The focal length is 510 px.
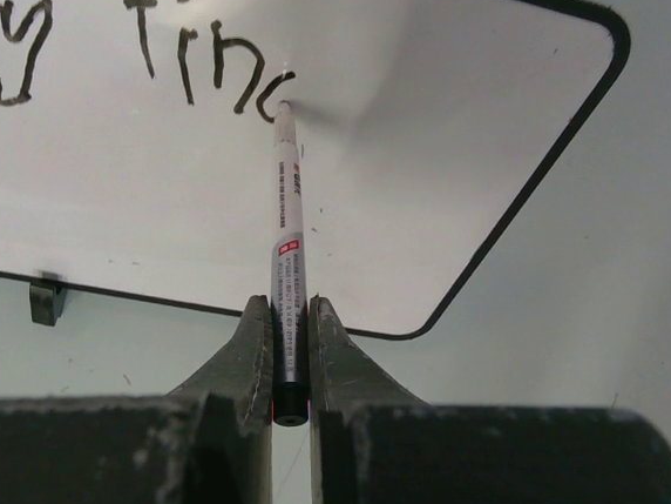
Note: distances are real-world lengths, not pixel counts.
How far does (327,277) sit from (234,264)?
0.169 ft

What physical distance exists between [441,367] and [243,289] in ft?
0.495

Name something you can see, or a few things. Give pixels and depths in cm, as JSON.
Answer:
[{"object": "started letter", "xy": [268, 92], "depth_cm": 19.8}, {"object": "white marker pen", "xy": [287, 236], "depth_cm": 14.7}]

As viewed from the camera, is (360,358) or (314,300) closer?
(360,358)

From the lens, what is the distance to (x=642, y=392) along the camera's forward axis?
38.0 centimetres

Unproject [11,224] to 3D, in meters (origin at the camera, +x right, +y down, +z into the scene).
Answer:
(-0.168, -0.014, 0.246)

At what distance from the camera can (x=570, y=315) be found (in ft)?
1.221

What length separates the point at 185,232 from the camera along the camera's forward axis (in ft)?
0.825

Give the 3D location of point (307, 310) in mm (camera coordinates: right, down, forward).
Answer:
(-7, 14, 125)

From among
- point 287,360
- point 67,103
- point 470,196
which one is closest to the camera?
point 287,360

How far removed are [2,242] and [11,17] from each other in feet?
0.420

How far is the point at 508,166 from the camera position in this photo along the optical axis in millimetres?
227

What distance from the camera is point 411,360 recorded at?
344 millimetres

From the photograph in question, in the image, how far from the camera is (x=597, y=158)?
15.18 inches

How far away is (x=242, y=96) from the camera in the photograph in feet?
0.653

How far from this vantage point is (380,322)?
1.006 feet

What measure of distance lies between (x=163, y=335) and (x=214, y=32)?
7.69 inches

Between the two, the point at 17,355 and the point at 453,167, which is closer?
the point at 453,167
